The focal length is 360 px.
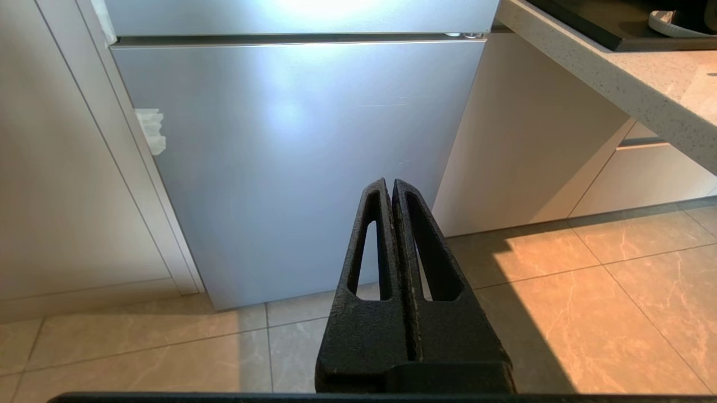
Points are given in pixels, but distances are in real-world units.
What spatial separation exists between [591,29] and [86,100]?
845mm

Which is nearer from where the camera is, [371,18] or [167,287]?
[371,18]

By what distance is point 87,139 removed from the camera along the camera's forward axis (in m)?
0.674

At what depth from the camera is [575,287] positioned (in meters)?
1.230

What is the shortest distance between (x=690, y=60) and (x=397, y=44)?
0.426m

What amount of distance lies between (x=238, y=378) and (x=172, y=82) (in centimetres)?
75.1

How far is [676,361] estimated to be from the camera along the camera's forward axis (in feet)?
3.536

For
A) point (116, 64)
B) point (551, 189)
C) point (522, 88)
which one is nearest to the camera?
point (116, 64)

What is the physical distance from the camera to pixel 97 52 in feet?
1.907

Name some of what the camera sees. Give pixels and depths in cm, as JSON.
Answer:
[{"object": "fridge", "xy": [291, 145], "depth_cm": 70.1}]

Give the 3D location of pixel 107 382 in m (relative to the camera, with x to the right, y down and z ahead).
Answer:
(-0.634, 0.450, 0.902)

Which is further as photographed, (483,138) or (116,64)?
(483,138)

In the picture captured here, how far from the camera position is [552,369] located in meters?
1.031

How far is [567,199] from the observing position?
47.74 inches

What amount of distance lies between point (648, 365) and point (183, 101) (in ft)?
4.620

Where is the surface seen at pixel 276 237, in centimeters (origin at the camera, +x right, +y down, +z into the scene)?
(-20.0, 8.0, 87.5)

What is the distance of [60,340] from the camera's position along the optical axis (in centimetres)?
96.1

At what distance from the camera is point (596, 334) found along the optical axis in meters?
1.119
